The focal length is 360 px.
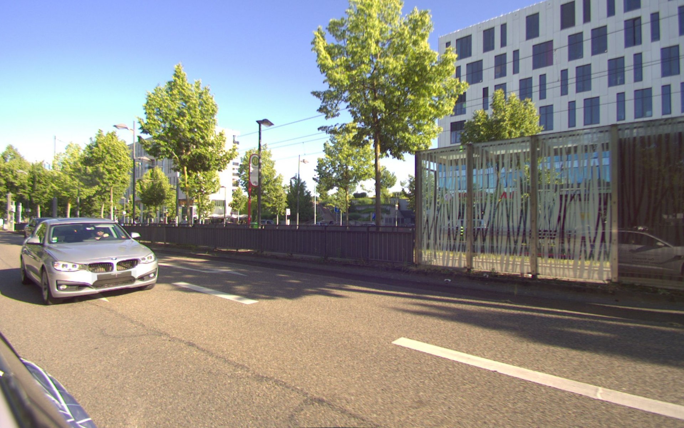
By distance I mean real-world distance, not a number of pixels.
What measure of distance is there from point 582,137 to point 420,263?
4.26m

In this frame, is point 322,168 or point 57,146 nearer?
point 322,168

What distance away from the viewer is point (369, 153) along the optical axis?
2419 centimetres

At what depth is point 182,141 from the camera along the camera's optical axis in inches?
605

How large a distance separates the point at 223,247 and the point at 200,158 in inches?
207

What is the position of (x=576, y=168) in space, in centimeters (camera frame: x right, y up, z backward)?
(421, 75, -624)

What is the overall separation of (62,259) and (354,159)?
60.9 ft

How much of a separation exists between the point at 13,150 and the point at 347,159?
52081 millimetres

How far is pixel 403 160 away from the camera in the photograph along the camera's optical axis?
10419 mm

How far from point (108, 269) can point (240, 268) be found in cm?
358

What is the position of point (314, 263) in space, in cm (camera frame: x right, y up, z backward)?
(-63, -137, -992)

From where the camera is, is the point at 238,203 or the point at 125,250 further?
the point at 238,203

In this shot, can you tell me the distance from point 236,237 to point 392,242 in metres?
6.45

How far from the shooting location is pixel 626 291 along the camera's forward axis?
5599 mm

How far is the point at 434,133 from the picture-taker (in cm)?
963

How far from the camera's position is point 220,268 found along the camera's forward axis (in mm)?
10391

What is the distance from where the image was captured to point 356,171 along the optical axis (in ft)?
77.2

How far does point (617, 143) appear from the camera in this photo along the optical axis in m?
7.13

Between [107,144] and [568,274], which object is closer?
[568,274]

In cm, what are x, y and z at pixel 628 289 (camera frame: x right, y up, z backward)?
(467, -118, -568)

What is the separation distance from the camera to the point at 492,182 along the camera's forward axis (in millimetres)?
7133

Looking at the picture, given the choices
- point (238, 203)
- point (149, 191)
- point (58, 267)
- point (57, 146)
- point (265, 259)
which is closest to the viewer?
point (58, 267)

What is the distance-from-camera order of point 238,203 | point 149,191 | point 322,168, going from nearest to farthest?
1. point 322,168
2. point 149,191
3. point 238,203
